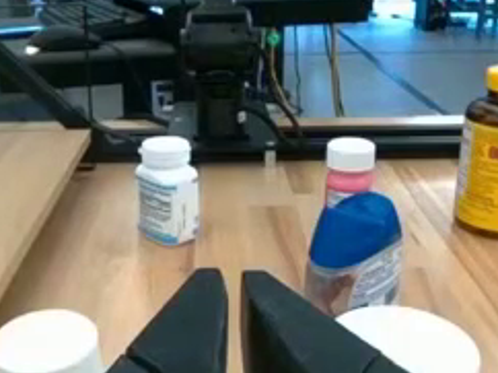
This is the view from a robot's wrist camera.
Q: How much jaw opening does the white bottle at pixel (167, 176) require (cm)? Round it. Spell it out.
A: Five centimetres
Q: Quick check: how far is the white bottle at pixel (167, 176) from the pinkish bottle at pixel (350, 153) (cm)? Round it. Spell it out.
A: Fifteen centimetres
Q: Compute the depth of the white bottle at pixel (167, 176) in camera coordinates. Answer in cm. Round it. Spell it out.
A: Fifty-four centimetres
Q: What is the length of the white bottle at pixel (167, 176) at its widest or tallest, whichever is longer (cm)? Round it. Spell it out.
A: Nine centimetres
